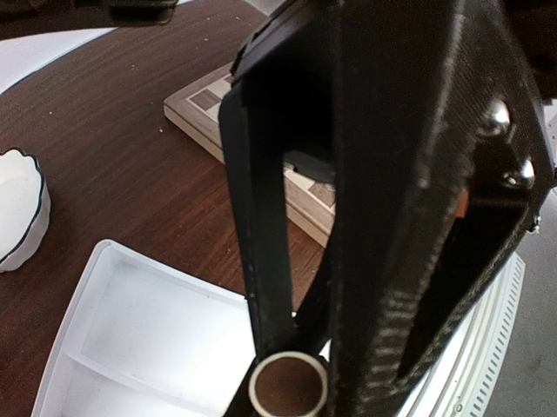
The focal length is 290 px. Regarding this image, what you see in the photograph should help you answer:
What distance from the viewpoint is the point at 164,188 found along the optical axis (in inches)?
11.62

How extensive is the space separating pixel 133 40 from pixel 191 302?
446mm

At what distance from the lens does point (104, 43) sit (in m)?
0.38

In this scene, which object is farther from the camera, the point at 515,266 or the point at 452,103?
the point at 515,266

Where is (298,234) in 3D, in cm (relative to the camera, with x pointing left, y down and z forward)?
(-1.3, 1.9, 30.9)

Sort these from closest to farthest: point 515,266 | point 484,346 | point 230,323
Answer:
1. point 230,323
2. point 484,346
3. point 515,266

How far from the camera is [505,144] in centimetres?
4.3

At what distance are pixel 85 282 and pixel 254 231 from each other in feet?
0.68

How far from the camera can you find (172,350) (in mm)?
225

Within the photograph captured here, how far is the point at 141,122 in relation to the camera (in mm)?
324

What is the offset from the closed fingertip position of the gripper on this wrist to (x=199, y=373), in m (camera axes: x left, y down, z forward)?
(0.076, 0.082, 0.129)

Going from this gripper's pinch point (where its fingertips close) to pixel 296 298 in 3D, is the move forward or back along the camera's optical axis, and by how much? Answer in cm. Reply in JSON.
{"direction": "forward", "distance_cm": 18.5}

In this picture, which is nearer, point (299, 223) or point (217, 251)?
point (217, 251)

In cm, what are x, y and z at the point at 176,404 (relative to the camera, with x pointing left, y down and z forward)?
(9.4, 16.1, 20.4)

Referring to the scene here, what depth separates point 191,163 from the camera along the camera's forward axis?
316mm

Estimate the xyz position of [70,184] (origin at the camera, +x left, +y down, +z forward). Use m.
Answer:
(0.243, -0.037, 0.267)

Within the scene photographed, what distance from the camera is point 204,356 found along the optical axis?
0.755ft

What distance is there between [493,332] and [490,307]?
0.04 m

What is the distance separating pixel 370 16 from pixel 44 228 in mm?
326

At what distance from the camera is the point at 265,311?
74 mm

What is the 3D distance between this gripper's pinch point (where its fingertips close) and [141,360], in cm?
19.0

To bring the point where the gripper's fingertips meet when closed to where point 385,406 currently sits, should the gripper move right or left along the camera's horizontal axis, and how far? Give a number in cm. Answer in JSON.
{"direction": "right", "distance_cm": 1.8}

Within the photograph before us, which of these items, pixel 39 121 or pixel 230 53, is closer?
pixel 39 121

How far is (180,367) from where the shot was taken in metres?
0.22

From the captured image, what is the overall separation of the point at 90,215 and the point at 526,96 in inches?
13.09

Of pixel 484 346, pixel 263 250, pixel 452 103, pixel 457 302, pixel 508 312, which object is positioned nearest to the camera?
pixel 452 103
